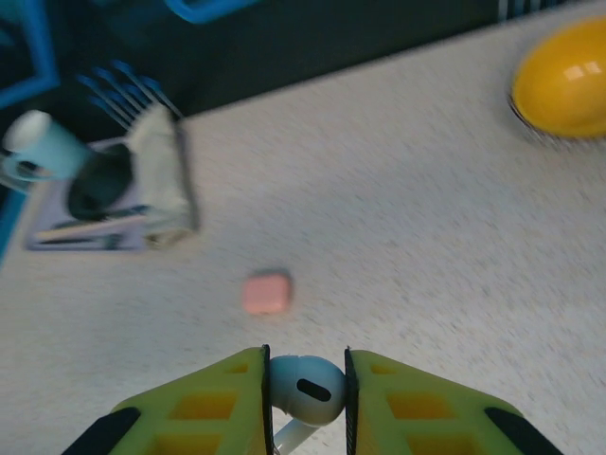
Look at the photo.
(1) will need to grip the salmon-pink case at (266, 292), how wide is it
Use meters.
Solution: 0.057 m
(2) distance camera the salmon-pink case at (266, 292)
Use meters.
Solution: 0.415 m
